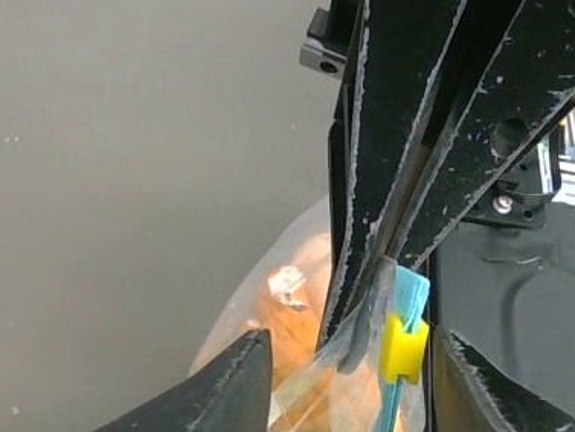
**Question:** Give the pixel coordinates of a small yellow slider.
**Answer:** x=403, y=347

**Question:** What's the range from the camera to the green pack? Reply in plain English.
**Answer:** I can't see the green pack here.

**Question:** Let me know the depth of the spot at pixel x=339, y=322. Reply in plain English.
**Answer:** Somewhere near 0.159 m.

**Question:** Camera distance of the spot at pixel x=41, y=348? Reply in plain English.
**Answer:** I'd estimate 0.331 m.

